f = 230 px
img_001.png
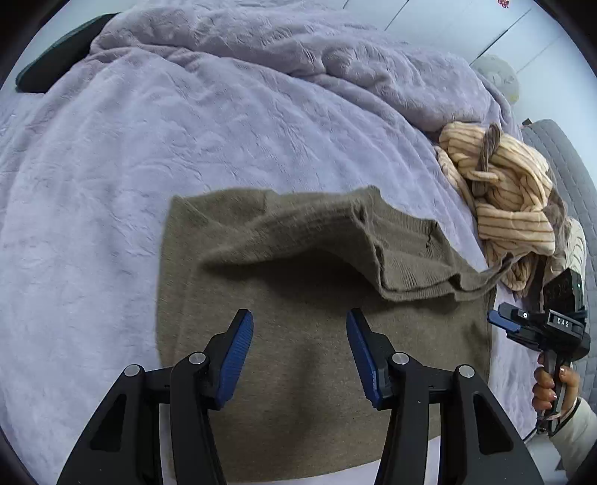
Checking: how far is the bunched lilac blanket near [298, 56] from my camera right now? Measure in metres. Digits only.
0.265

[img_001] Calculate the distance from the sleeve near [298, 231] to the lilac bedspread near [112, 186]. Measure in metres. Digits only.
0.170

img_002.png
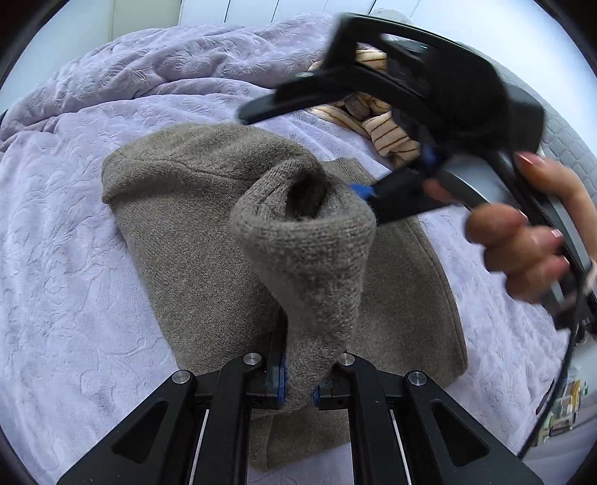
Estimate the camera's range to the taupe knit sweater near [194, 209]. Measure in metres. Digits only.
0.135

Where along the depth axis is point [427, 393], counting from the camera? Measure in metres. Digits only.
0.056

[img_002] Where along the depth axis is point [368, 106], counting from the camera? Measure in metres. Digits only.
0.324

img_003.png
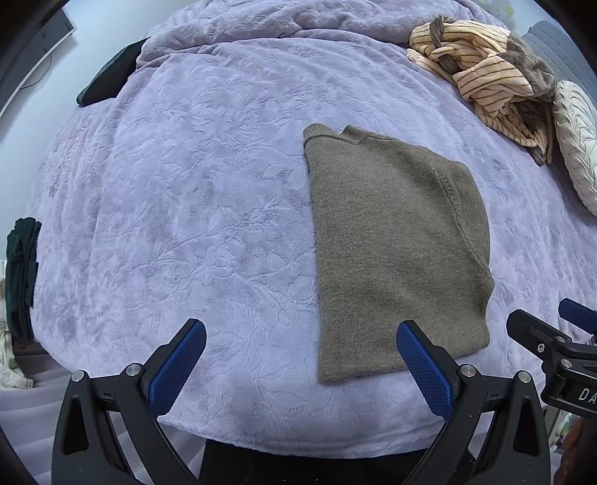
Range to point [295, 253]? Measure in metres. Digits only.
0.251

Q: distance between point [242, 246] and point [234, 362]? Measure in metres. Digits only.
0.129

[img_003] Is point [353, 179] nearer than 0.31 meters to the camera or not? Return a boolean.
true

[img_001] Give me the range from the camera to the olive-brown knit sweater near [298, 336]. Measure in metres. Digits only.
0.167

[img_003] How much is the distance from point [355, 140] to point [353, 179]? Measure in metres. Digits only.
0.090

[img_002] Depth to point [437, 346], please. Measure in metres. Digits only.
0.174

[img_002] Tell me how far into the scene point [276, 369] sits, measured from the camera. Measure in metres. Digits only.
0.076

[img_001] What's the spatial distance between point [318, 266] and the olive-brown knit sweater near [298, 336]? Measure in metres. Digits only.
0.058

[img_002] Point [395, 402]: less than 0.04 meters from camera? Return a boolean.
false

